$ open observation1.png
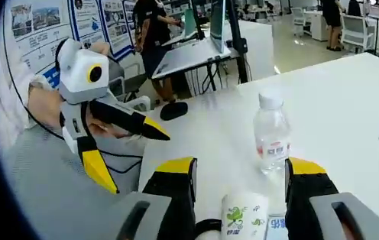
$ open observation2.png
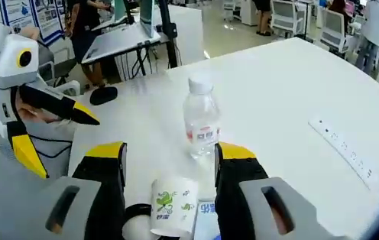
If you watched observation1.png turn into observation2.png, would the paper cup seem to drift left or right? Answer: left
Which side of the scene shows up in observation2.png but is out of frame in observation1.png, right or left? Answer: right
